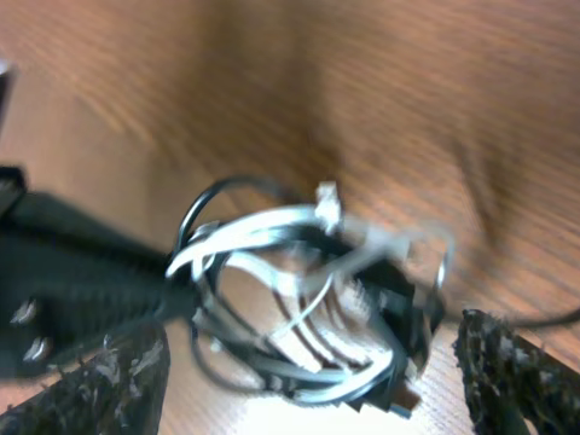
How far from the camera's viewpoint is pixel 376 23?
0.243 meters

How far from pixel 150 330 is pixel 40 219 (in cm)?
10.0

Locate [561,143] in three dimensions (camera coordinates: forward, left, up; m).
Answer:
(0.196, -0.140, 0.038)

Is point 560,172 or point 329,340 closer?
point 560,172

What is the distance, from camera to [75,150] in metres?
0.365

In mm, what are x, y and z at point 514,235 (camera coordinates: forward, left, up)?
(204, -119, -9)

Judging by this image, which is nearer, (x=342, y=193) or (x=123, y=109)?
(x=342, y=193)

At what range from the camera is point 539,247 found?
0.650 ft

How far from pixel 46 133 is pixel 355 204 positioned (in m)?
0.319

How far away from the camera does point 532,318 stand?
0.198 meters

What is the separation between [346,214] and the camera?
24.6cm

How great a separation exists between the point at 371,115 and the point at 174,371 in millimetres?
235

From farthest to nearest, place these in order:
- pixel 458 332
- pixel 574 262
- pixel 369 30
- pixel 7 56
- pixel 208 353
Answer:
1. pixel 7 56
2. pixel 208 353
3. pixel 369 30
4. pixel 458 332
5. pixel 574 262

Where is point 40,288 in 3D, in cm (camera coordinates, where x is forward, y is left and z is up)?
(14.2, 8.9, -2.5)

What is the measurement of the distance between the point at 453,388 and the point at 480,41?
0.195m

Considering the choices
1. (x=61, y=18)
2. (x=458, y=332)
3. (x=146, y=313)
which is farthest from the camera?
(x=61, y=18)

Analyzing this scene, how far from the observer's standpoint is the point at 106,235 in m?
0.168

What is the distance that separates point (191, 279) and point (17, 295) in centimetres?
6.2

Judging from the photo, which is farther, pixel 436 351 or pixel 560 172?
pixel 436 351

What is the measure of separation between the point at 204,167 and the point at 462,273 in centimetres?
19.3

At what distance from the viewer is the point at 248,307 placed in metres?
0.275

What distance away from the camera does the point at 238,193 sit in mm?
282

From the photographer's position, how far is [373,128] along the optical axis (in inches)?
9.47
